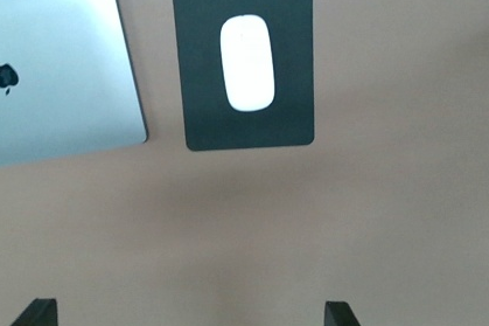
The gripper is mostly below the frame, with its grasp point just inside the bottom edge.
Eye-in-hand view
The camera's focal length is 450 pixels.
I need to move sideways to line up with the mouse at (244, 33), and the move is 38 mm right.
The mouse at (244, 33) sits 541 mm from the camera.
